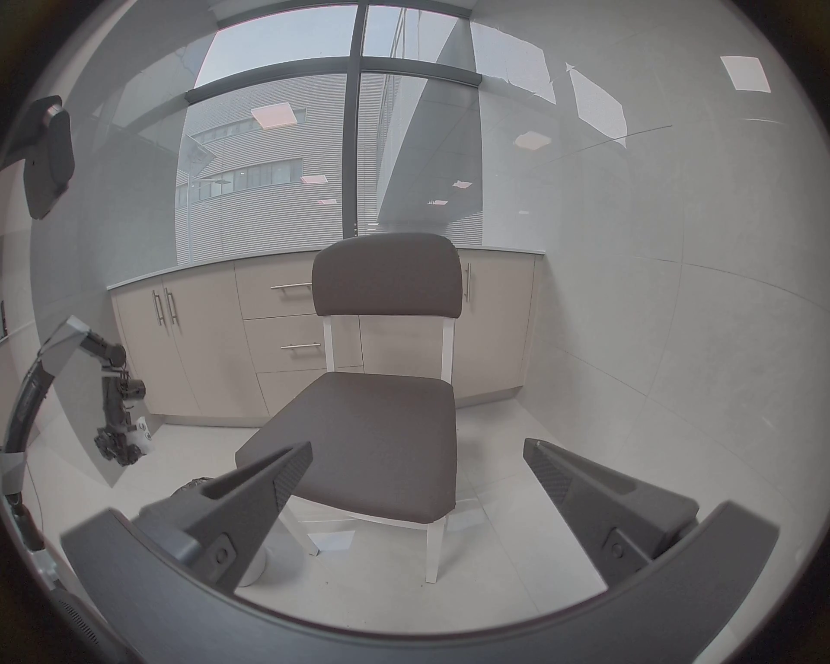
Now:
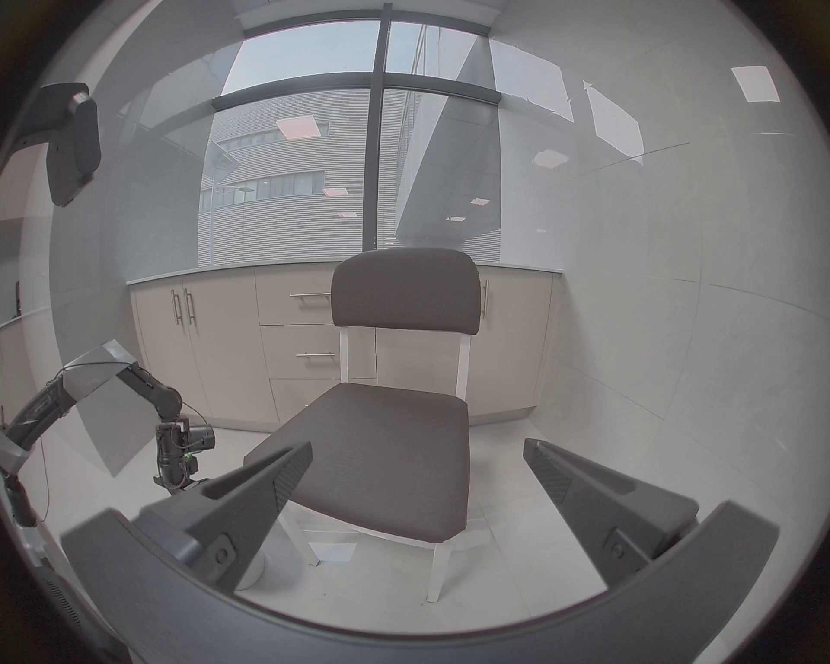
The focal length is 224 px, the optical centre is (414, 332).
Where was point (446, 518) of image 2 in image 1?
[435, 498]
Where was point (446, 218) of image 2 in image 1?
[427, 202]
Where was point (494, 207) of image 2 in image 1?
[476, 189]
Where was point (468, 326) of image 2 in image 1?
[451, 310]
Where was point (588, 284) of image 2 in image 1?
[570, 265]
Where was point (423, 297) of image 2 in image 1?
[405, 283]
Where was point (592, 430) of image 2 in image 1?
[577, 408]
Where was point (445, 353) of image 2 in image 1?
[429, 337]
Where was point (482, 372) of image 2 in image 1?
[467, 355]
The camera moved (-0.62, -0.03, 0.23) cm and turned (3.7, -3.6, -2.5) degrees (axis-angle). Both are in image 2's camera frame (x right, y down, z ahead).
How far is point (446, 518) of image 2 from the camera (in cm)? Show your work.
Match in image 1: (435, 498)
Lens distortion: too large to triangulate
Depth: about 22.6 cm
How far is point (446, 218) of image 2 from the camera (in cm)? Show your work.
Match in image 1: (427, 202)
Lens distortion: too large to triangulate
Depth: about 124.2 cm
